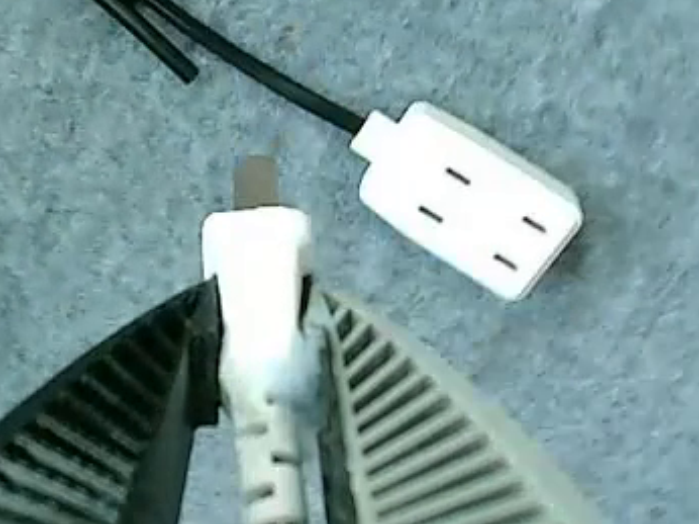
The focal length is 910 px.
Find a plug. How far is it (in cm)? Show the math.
Pixel: (447, 185)
Edge pixels: (361, 130), (556, 256)
Size in pixels = sqrt((556 - 361)**2 + (256 - 130)**2) = 232 px
Physical size ~ 5.6 cm
Depth = focal length * physical size / size in pixels = 910 * 5.6 / 232 = 22.0 cm
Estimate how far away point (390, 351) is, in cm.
11.4
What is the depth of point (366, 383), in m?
0.11
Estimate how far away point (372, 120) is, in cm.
22.8
